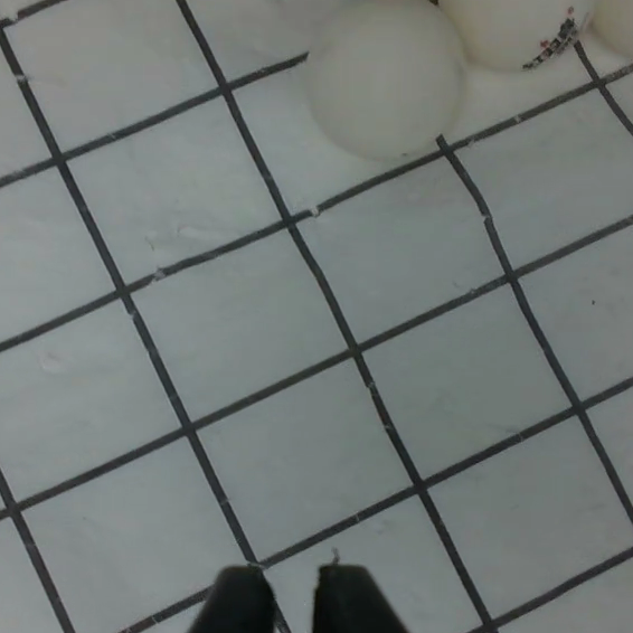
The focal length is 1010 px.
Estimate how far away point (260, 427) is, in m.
0.263
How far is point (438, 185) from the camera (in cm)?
27.8
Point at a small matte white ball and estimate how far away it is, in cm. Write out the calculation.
Pixel: (385, 73)
Endpoints: (318, 123), (455, 31)
Size in pixels = sqrt((455 - 318)^2 + (123 - 31)^2) = 165 px
Physical size: about 4.2 cm
Distance = focal length * physical size / size in pixels = 1010 * 4.2 / 165 = 25.7 cm
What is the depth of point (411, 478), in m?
0.266
